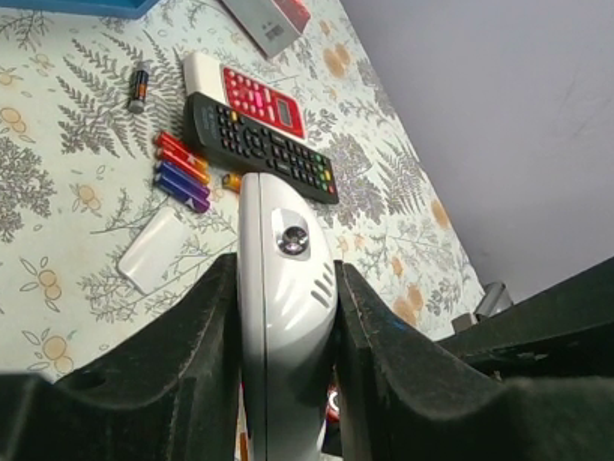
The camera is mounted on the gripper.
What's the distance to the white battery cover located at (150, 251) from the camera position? Close to 36.5 cm.
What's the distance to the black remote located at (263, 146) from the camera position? Close to 46.6 cm.
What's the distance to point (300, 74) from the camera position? Close to 61.0 cm.
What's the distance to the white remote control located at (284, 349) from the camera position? Close to 11.0 cm.
